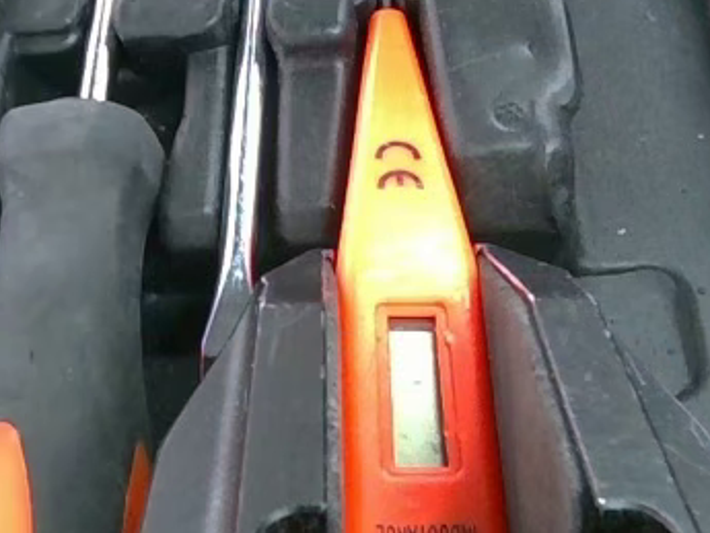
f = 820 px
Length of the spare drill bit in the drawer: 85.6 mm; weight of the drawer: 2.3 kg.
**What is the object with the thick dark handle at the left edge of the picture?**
A screwdriver

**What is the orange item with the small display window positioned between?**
The two dark gripper jaws

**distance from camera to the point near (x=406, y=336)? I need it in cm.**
8.7 centimeters

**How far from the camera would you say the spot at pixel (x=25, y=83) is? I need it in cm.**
11.8 centimeters

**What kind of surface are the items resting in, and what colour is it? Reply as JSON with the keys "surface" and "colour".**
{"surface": "moulded tool case tray", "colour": "black"}

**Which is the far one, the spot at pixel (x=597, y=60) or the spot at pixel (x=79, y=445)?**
The spot at pixel (x=597, y=60)

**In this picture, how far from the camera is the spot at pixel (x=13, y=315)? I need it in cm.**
9.4 centimeters

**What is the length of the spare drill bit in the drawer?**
The spare drill bit in the drawer is 85.6 mm long.

